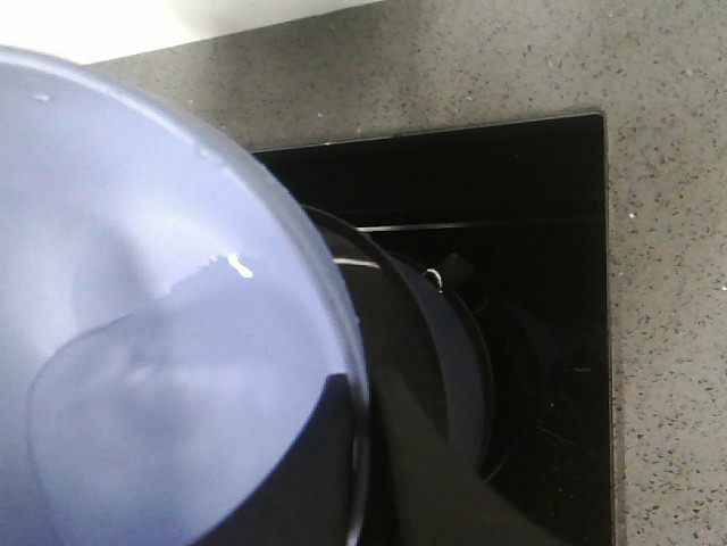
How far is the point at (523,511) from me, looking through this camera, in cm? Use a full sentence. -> The depth of the point at (523,511) is 31.0 cm.
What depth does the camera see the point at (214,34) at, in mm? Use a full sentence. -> The distance from the camera to the point at (214,34) is 468 mm.
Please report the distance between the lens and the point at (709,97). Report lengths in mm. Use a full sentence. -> The point at (709,97) has a depth from the camera of 316 mm.
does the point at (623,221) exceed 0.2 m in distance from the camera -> yes
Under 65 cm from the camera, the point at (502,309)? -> yes
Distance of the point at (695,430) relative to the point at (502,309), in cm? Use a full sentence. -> As the crow flies, the point at (502,309) to the point at (695,430) is 11.5 cm.
